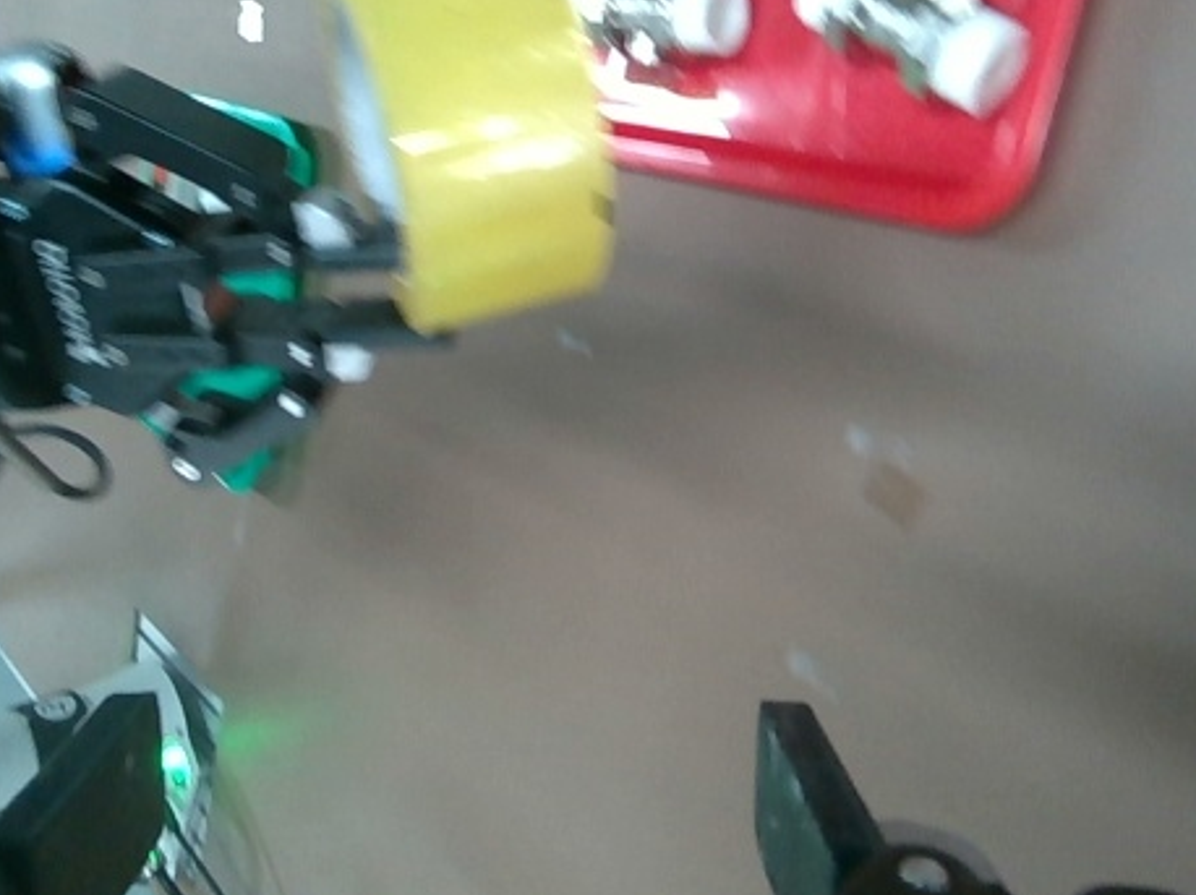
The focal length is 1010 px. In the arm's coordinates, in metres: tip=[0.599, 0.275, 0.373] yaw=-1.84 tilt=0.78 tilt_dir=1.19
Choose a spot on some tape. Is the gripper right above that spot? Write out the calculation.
Tape: at (468, 108)
Where the gripper would land: (1116, 458)
Error right in the picture: about -0.050 m
Error up in the picture: about 0.113 m
Picture right, in the arm's axes = (cos(yaw), sin(yaw)) = (cos(-1.84), sin(-1.84)) = (-0.266, -0.964)
Picture up, in the arm's axes = (-sin(yaw), cos(yaw)) = (0.964, -0.266)
Move = error right * picture right + error up * picture up = -0.050 * (-0.266, -0.964) + 0.113 * (0.964, -0.266) = (0.122, 0.018) m
Goal = tip + move = (0.599, 0.275) + (0.122, 0.018) = (0.721, 0.293) m
Length of the move = sqrt(0.122^2 + 0.018^2) = 0.123 m
Lined up (within 0.02 m)? 0.123 >= 0.02, so no
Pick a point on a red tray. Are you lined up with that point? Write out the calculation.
Red tray: at (800, 121)
Where the gripper would land: (1116, 458)
Error right in the picture: about -0.147 m
Error up in the picture: about 0.165 m
Picture right, in the arm's axes = (cos(yaw), sin(yaw)) = (cos(-1.84), sin(-1.84)) = (-0.266, -0.964)
Picture up, in the arm's axes = (-sin(yaw), cos(yaw)) = (0.964, -0.266)
Move = error right * picture right + error up * picture up = -0.147 * (-0.266, -0.964) + 0.165 * (0.964, -0.266) = (0.198, 0.098) m
Goal = tip + move = (0.599, 0.275) + (0.198, 0.098) = (0.797, 0.373) m
Length of the move = sqrt(0.198^2 + 0.098^2) = 0.221 m
Lined up (within 0.02 m)? 0.221 >= 0.02, so no
